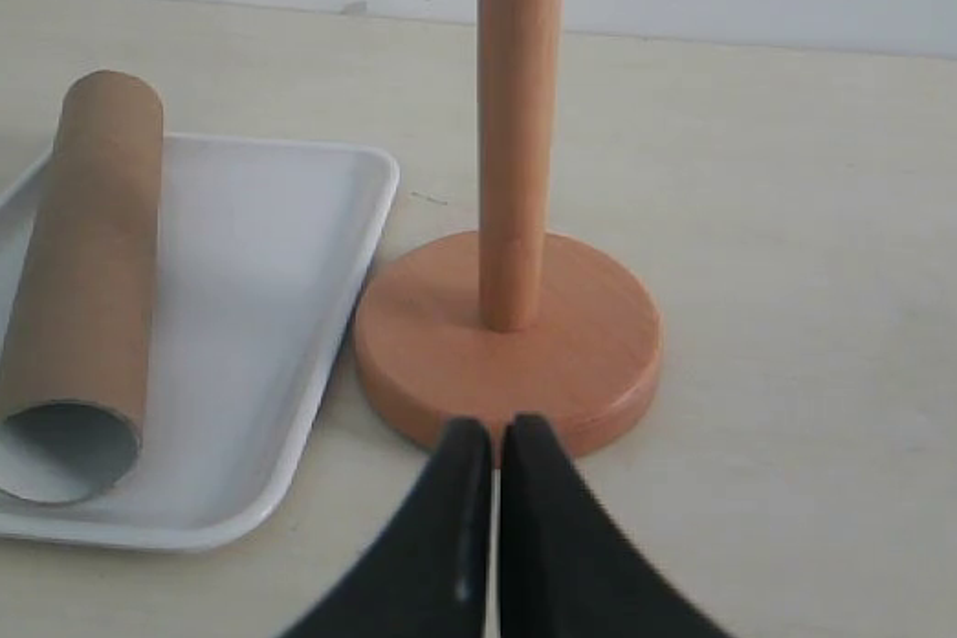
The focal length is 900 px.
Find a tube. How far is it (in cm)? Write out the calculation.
Pixel: (76, 281)
Edges: (19, 273), (153, 306)
Size in the image = √((153 − 19)² + (306 − 273)²) = 138 px
True size ≈ 5.3 cm
Depth = focal length × true size / size in the image = 900 × 5.3 / 138 = 34.6 cm
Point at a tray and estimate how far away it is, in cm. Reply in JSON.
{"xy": [270, 299], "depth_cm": 41.6}
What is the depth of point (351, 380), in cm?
37.5
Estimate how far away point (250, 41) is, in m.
0.672
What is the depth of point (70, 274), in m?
0.355
